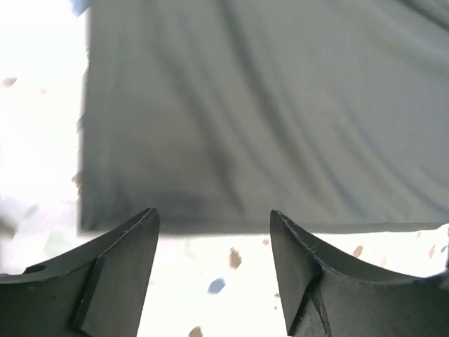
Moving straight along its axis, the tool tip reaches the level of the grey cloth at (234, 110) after eighty millimetres.
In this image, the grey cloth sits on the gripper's right.
